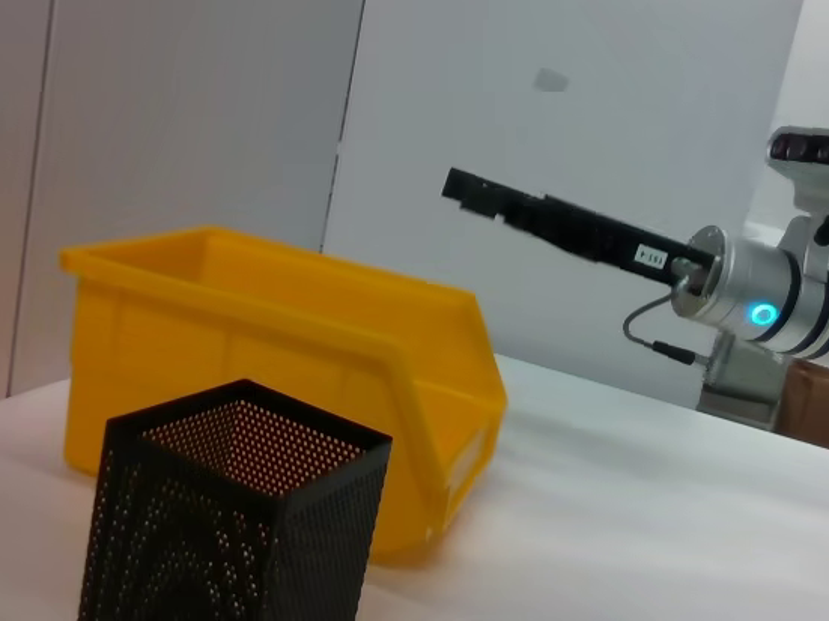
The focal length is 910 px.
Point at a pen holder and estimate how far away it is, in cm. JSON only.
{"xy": [236, 516], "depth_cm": 28.2}
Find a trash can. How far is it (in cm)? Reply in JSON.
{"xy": [297, 352], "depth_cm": 43.8}
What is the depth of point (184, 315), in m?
0.452
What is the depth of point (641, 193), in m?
0.862
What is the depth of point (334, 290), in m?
0.565
